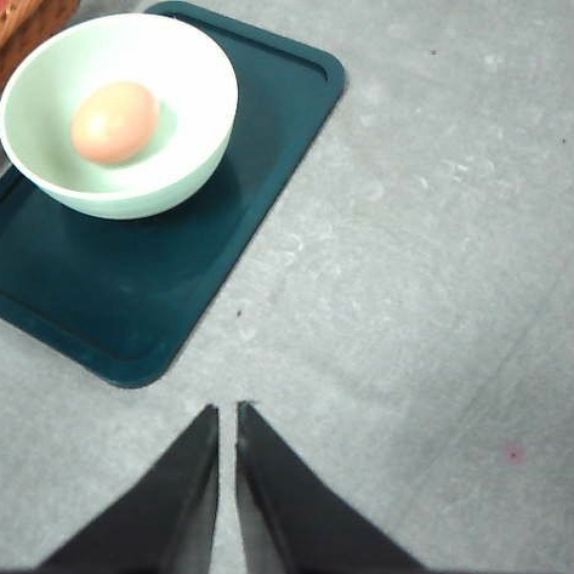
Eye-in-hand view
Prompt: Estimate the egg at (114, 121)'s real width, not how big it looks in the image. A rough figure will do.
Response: 6 centimetres wide.

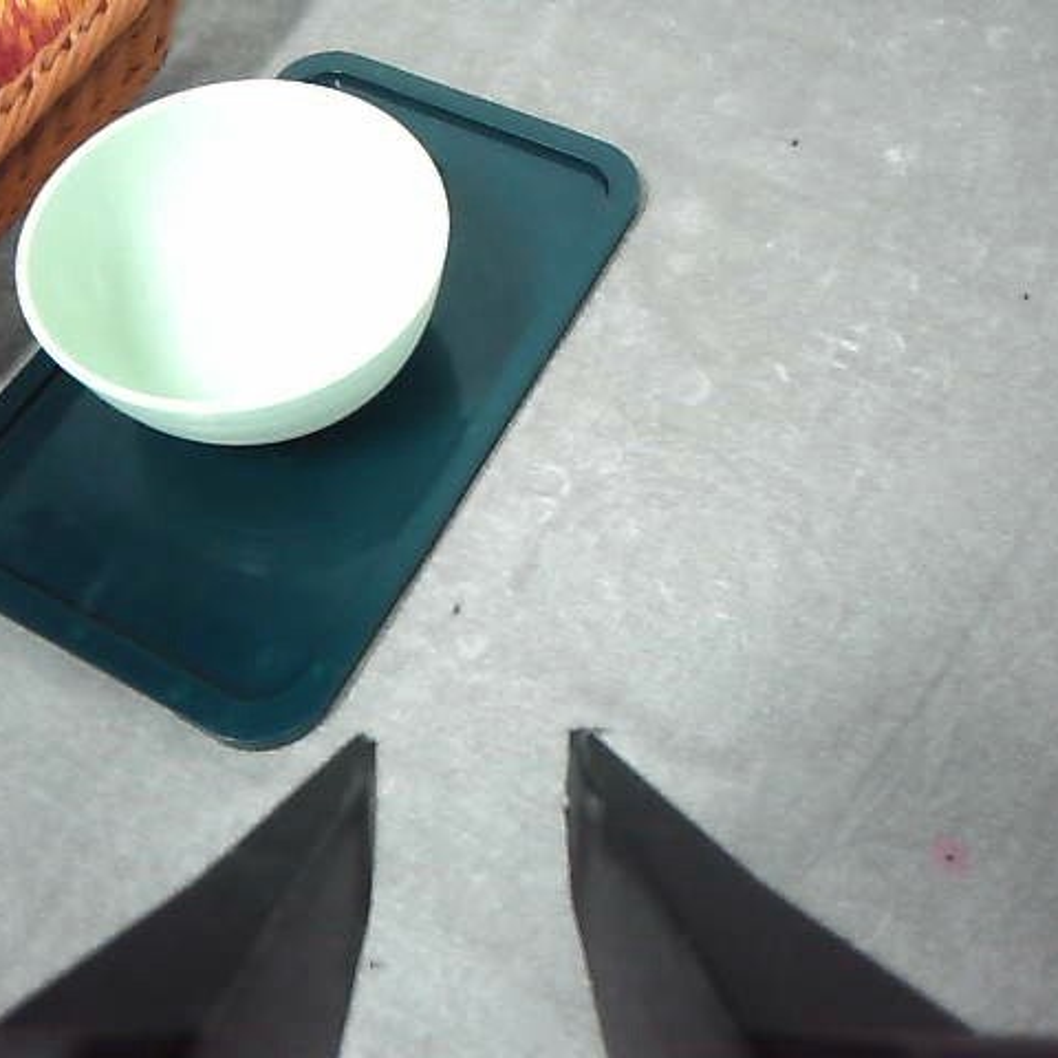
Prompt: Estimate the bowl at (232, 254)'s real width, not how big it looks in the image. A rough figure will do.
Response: 13 centimetres wide.

